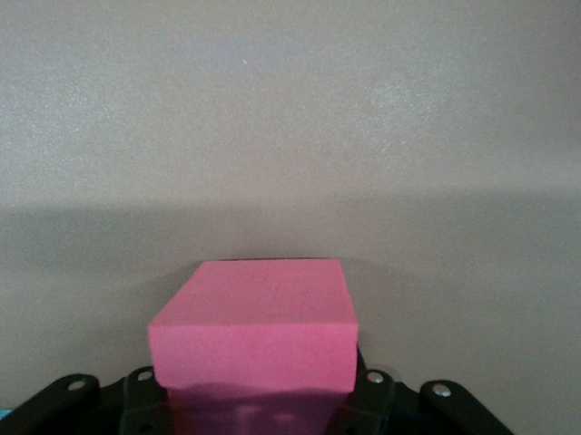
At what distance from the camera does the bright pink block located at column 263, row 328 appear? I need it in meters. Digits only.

0.097

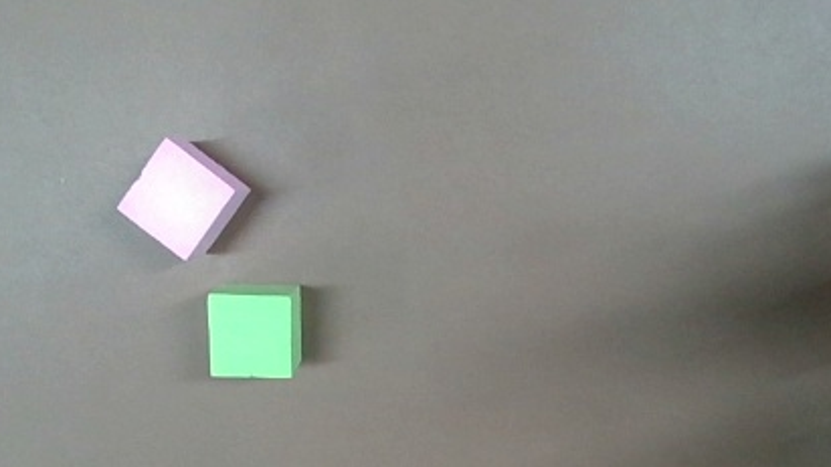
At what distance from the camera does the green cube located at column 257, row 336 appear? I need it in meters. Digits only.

0.558

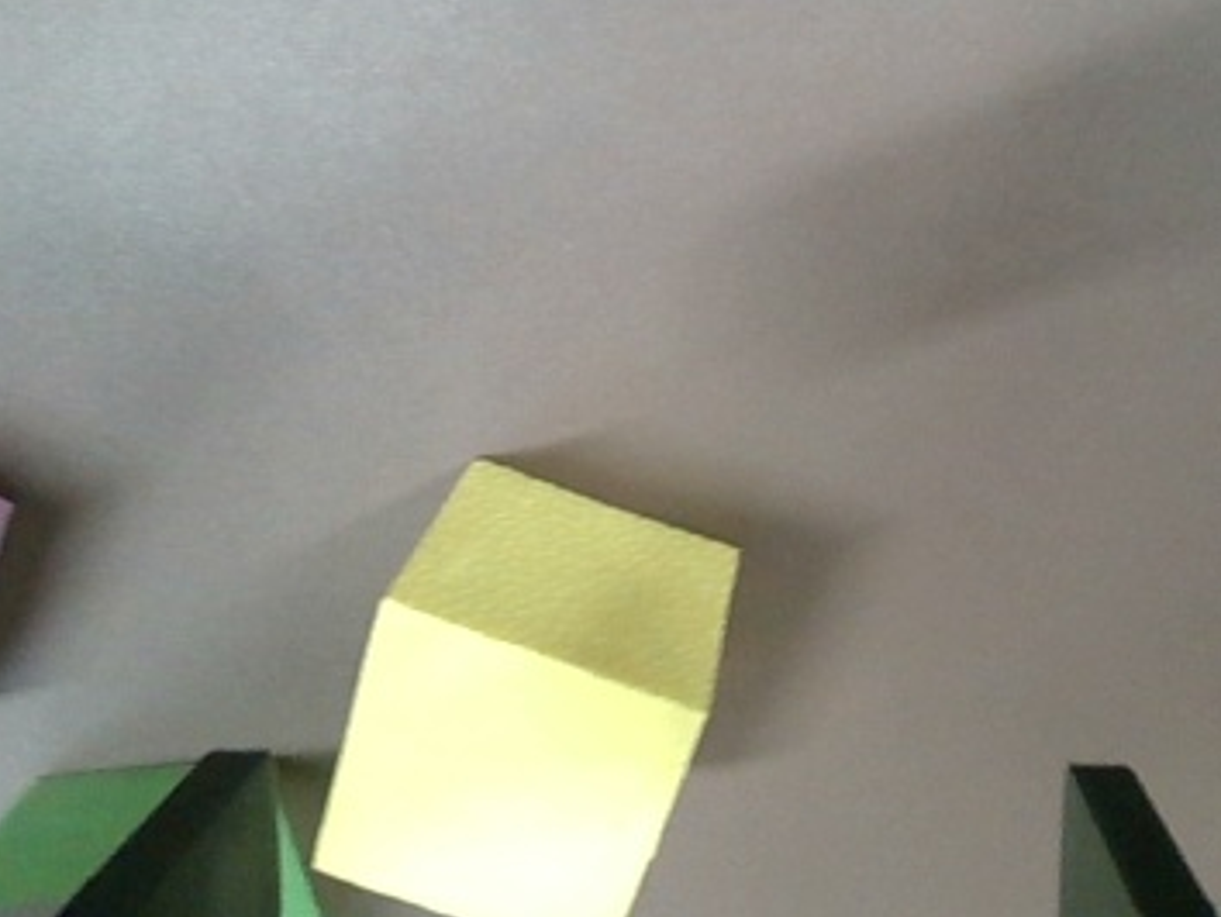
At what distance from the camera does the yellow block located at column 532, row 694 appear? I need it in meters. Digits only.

0.238

